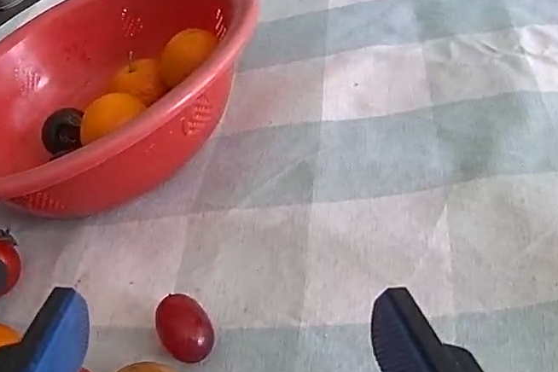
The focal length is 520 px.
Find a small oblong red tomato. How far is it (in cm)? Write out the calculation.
Pixel: (183, 329)
Edges: (161, 342), (207, 314)
Size in pixels = sqrt((207 - 161)**2 + (342 - 314)**2) = 54 px
Actual size ~ 1.9 cm
Depth = focal length * actual size / size in pixels = 520 * 1.9 / 54 = 18.3 cm
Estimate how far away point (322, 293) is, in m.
0.18
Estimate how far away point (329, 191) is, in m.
0.21
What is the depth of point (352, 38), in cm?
28.6
